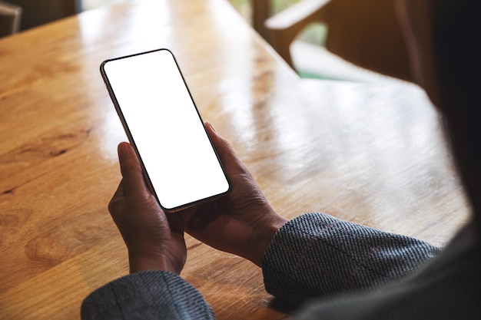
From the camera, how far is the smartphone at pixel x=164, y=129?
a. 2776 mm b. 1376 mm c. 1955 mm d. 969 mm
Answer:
d
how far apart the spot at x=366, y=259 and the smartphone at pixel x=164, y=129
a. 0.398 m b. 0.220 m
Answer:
b
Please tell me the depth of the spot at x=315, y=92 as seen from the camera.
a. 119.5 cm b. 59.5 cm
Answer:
a
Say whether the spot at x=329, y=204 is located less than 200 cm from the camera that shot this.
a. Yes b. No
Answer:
a
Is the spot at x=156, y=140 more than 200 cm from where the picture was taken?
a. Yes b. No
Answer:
b
